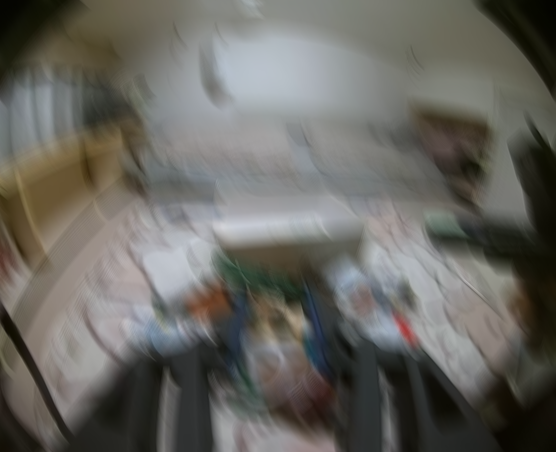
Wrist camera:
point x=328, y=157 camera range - 103cm.
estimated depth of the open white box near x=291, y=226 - 64cm.
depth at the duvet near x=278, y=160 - 95cm.
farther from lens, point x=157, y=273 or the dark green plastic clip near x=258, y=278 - Point x=157, y=273.
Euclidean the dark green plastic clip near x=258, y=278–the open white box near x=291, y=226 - 53cm.
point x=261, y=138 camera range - 102cm.
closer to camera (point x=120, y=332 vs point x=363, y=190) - Point x=120, y=332.
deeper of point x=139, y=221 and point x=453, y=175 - Point x=453, y=175.
